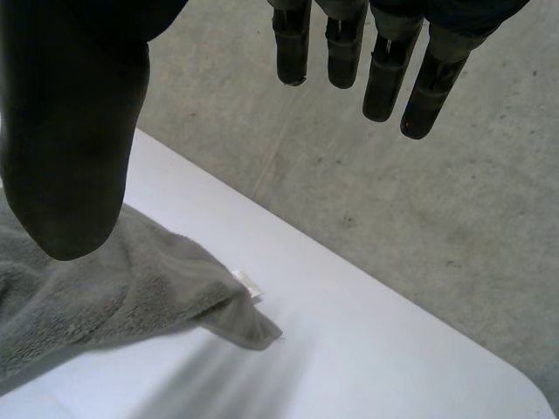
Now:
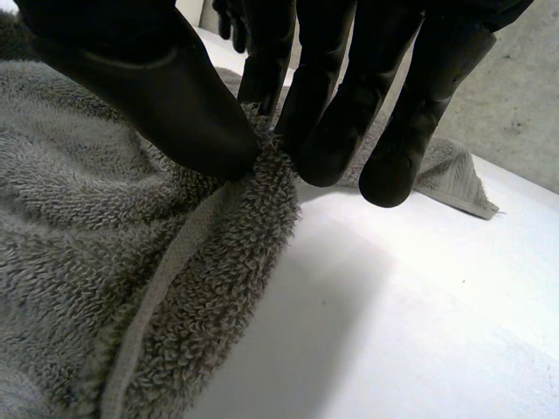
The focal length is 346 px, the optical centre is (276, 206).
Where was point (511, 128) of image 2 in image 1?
[344, 222]
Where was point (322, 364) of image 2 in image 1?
out of view
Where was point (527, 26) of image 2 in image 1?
[351, 140]
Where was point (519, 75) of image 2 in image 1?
[347, 178]
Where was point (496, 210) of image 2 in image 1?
[278, 336]
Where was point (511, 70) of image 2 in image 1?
[342, 173]
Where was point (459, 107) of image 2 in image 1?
[304, 198]
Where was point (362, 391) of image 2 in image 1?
out of view
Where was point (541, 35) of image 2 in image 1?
[361, 149]
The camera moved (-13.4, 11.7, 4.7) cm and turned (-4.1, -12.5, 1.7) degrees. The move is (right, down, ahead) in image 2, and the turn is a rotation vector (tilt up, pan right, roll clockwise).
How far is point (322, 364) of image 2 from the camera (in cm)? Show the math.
Match in image 1: out of view, so can't triangulate
Depth by eye ≈ 13.3 cm
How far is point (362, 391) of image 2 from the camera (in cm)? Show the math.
Match in image 1: out of view, so can't triangulate
Depth by eye ≈ 12.9 cm
